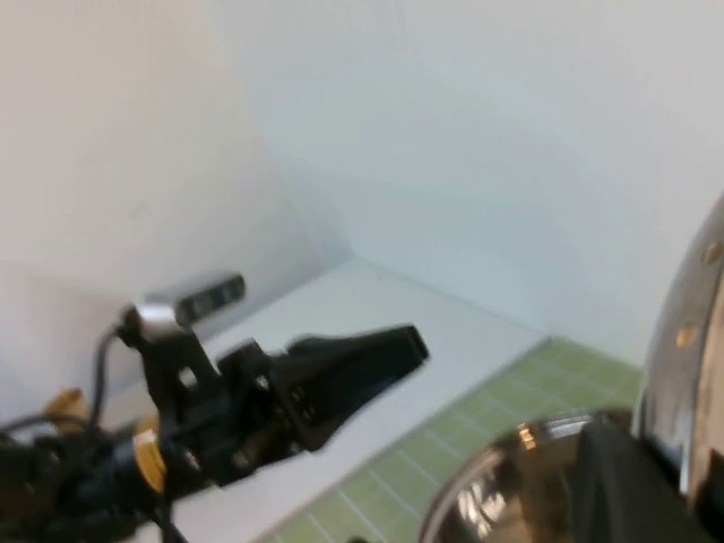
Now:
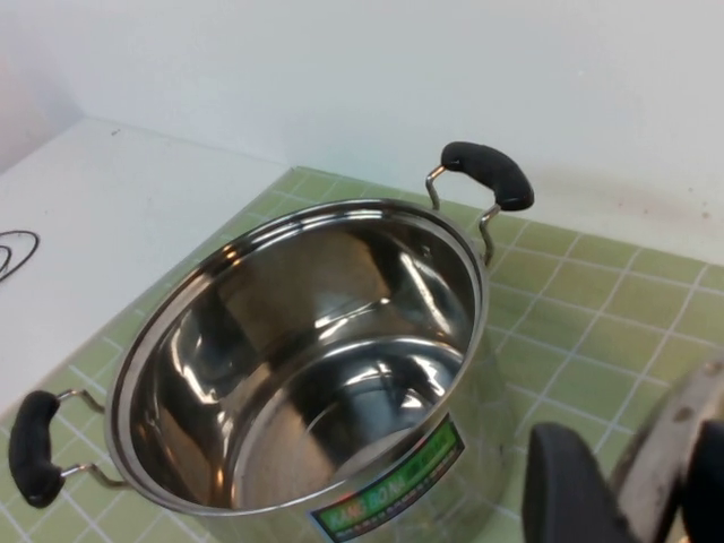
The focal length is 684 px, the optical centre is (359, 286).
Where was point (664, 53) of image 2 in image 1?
out of view
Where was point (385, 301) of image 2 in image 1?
hidden
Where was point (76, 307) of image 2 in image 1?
[344, 438]
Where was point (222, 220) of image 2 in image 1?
[479, 378]
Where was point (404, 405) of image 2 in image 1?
out of view
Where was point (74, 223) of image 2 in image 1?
hidden
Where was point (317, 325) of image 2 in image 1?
hidden
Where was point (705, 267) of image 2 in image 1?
out of view
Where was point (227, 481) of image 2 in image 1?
out of view
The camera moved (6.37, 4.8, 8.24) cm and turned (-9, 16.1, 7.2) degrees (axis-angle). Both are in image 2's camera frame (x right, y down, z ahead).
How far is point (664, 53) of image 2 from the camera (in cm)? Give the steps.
In image 1: out of view, so can't triangulate
Estimated depth ≈ 39.3 cm
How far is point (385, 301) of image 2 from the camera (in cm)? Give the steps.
In image 1: hidden, so can't triangulate
Estimated depth ≈ 50.2 cm
